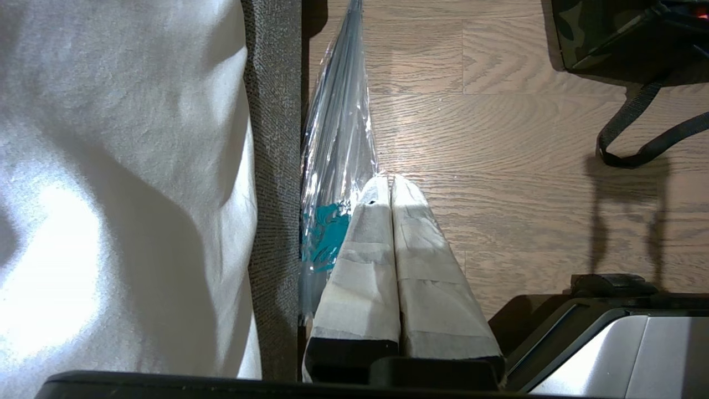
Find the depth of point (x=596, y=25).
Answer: Looks like 507 mm.
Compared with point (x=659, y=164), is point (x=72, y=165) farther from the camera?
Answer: no
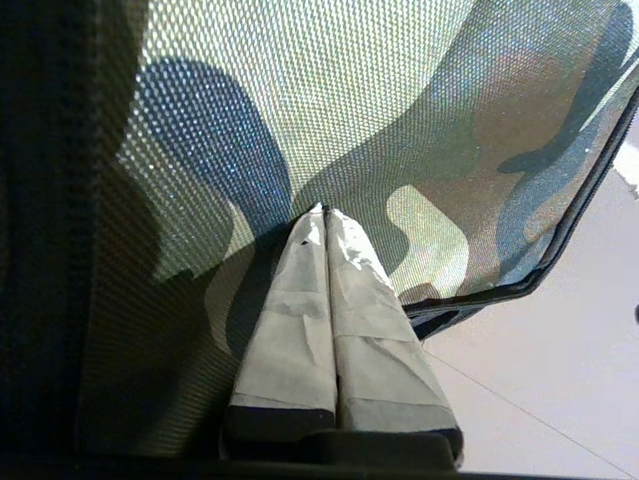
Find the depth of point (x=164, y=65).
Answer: Looks like 75 mm.
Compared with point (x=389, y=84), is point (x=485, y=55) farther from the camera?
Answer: yes
